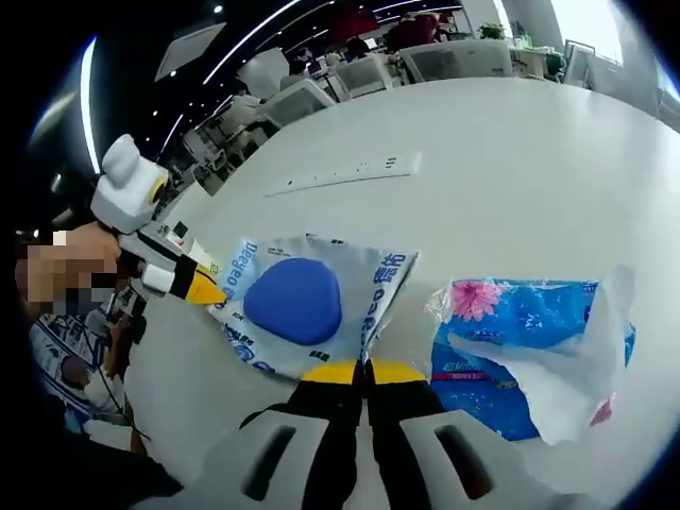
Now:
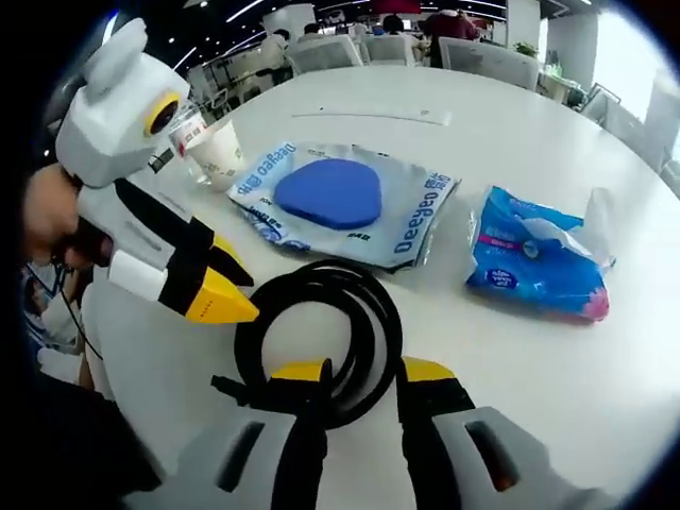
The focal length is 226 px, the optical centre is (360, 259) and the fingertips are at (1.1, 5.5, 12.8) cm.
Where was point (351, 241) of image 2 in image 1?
[311, 362]
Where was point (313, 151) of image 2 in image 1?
[273, 249]
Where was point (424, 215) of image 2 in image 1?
[370, 324]
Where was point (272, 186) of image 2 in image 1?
[242, 298]
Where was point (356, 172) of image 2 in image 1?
[311, 273]
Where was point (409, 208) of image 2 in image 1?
[362, 311]
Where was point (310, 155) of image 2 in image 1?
[271, 255]
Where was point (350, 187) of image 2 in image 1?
[306, 294]
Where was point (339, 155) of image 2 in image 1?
[295, 252]
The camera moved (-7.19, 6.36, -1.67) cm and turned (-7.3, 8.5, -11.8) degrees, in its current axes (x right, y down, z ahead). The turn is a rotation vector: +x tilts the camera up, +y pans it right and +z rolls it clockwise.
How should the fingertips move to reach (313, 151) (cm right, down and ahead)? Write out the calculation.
In image 1: (273, 249)
Lens distortion: small
Without the rotation = (273, 249) rotated by (7.3, -8.5, 11.8) degrees = (237, 195)
Shift in x = 237 − 313 = -76 px
Pixels from centre = 237 − 360 = -123 px
Depth = (focal length × move right − pixels from centre × move ahead) / shift = (226 × (-7.19) − (-123) × (-1.67)) / (-76) = (-1624.94 − 205.41) / (-76) = -1830.35 / (-76) = 24.1 cm
Right of the camera ≈ -5.4 cm
Down from the camera ≈ -12.8 cm
From the fingertips = (right, down, depth) − fingertips = (-5.4, -12.8, 24.1) − (1.1, 5.5, 12.8) = (-6.5, -18.3, 11.3) cm
Between the fingers? no
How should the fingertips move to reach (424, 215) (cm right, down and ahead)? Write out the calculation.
In image 1: (370, 324)
Lens distortion: small
Without the rotation = (370, 324) rotated by (7.3, -8.5, 11.8) degrees = (326, 292)
Shift in x = 326 − 424 = -98 px
Pixels from centre = 326 − 360 = -34 px
Depth = (focal length × move right − pixels from centre × move ahead) / shift = (226 × (-7.19) − (-34) × (-1.67)) / (-98) = (-1624.94 − 56.78) / (-98) = -1681.72 / (-98) = 17.2 cm
Right of the camera ≈ 5.1 cm
Down from the camera ≈ -3.5 cm
From the fingertips = (right, down, depth) − fingertips = (5.1, -3.5, 17.2) − (1.1, 5.5, 12.8) = (4.0, -9.0, 4.4) cm
Between the fingers? no
